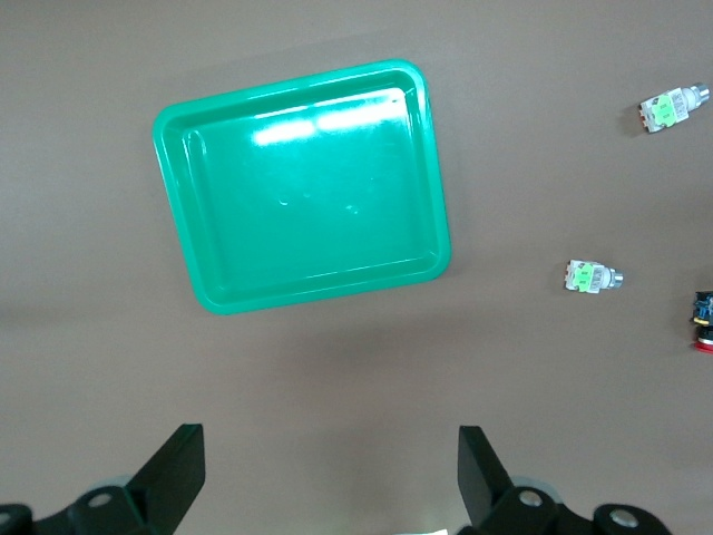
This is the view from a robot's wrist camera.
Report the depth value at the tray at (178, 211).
53.7 centimeters
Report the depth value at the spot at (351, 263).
56.9 centimeters
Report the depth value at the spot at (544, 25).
50.1 centimeters
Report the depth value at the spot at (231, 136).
54.1 centimeters
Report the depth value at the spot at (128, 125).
54.2 centimeters
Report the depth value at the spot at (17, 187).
56.5 centimeters
